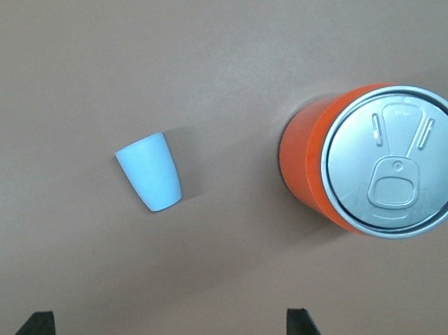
Question: Does moving the grey pull-tab lid leftward, as the camera sees it, eat into the gap between it and the light-blue cup?
Answer: yes

Question: If every pixel's x were replaced by width minus x, which side would the grey pull-tab lid land on, left or right?
Answer: left

